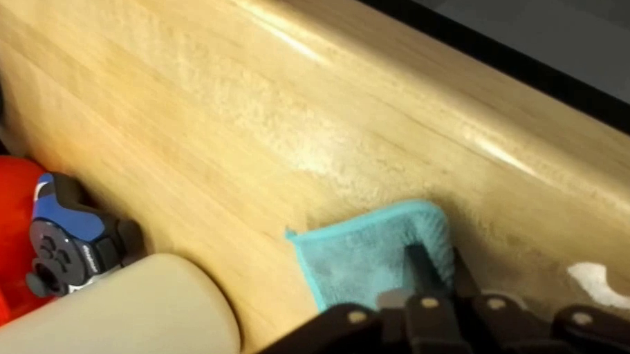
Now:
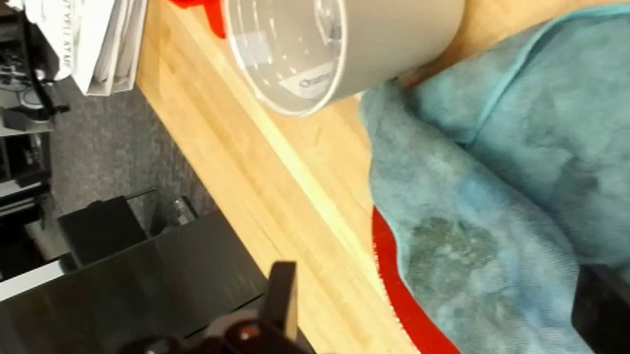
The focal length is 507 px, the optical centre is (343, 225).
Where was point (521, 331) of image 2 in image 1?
out of view
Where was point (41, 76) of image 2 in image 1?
hidden
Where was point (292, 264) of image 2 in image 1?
moved
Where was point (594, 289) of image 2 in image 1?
on the gripper
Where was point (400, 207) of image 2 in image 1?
out of view
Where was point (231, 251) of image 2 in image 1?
out of view
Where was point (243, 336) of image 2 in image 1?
on the gripper
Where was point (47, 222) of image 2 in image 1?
out of view
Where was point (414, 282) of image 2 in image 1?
out of view
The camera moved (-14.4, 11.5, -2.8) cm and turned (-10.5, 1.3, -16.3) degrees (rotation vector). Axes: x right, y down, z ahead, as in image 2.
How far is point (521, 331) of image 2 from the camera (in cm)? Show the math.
Match in image 1: out of view, so can't triangulate
Depth by eye ≈ 30.4 cm
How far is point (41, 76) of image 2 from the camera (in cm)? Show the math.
Match in image 1: hidden, so can't triangulate
Depth by eye ≈ 357.1 cm
